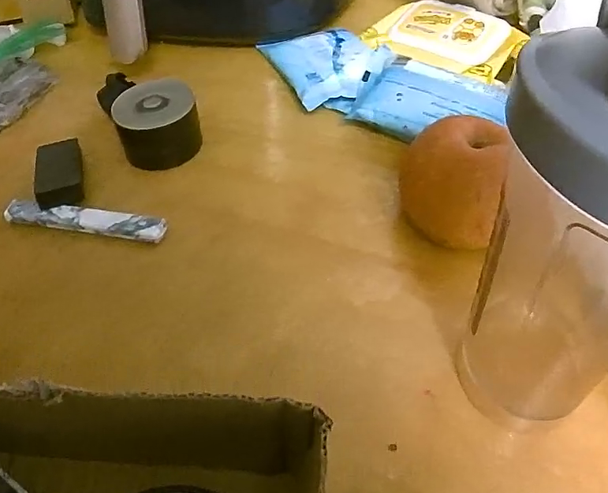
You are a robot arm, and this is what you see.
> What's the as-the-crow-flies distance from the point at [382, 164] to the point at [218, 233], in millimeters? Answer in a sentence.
The vector from the point at [382, 164] to the point at [218, 233] has a length of 122 mm.
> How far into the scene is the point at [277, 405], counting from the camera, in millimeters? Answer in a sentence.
The image puts the point at [277, 405] at a depth of 202 mm.
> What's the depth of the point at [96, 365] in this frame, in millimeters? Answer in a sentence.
The distance from the camera to the point at [96, 365] comes out to 299 mm.
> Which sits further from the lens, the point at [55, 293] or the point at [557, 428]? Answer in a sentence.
Measured from the camera, the farther of the point at [557, 428] and the point at [55, 293] is the point at [55, 293].
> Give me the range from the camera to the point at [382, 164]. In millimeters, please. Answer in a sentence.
The point at [382, 164] sits 401 mm from the camera.
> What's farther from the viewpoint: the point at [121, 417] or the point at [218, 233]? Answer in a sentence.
Of the point at [121, 417] and the point at [218, 233], the one farther from the camera is the point at [218, 233].
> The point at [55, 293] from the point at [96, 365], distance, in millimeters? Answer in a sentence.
The actual distance between the point at [55, 293] and the point at [96, 365] is close to 62 mm.
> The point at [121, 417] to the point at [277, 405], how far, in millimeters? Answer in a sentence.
From the point at [121, 417] to the point at [277, 405] it is 65 mm.
